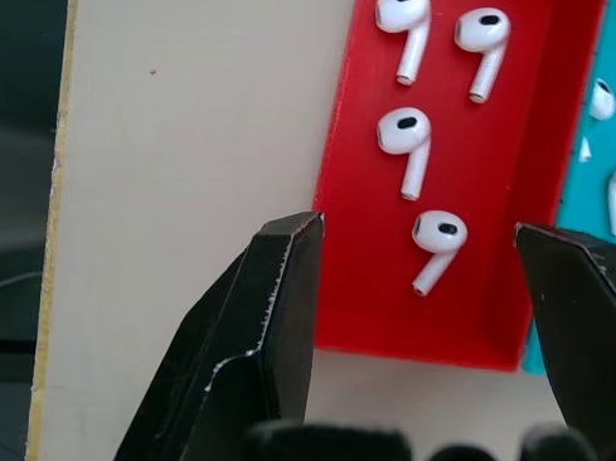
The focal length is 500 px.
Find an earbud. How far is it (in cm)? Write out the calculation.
Pixel: (483, 28)
Edges: (482, 8), (482, 102)
Size in pixels = 102 - 8 = 94 px
Physical size ≈ 3.2 cm
Depth = focal length × physical size / size in pixels = 500 × 3.2 / 94 = 17.0 cm
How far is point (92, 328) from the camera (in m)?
0.16
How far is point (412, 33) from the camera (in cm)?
17.1
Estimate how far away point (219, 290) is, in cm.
7.0
